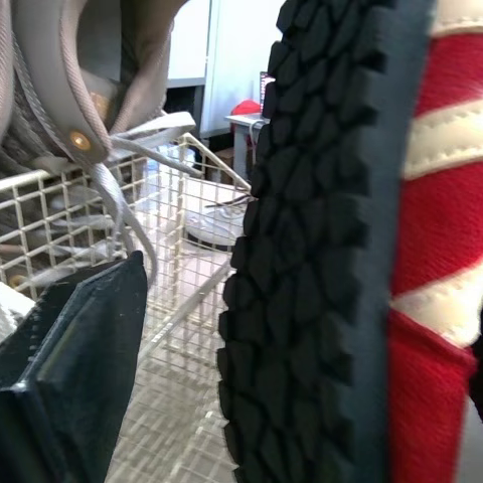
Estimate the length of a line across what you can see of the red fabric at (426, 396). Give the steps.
Physical span ≈ 1.2 cm
Endpoints: (389, 396), (466, 396)
Span in pixels = 466 − 389 = 77 px
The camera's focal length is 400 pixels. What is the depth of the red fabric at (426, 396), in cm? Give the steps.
Distance = focal length × physical span / span in pixels = 400 × 1.2 / 77 = 6.2 cm
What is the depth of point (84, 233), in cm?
19.5
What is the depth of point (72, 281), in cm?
7.5
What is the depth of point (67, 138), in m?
0.161
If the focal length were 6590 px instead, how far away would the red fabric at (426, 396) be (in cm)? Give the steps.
Distance = focal length × physical span / span in pixels = 6590 × 1.2 / 77 = 102.7 cm
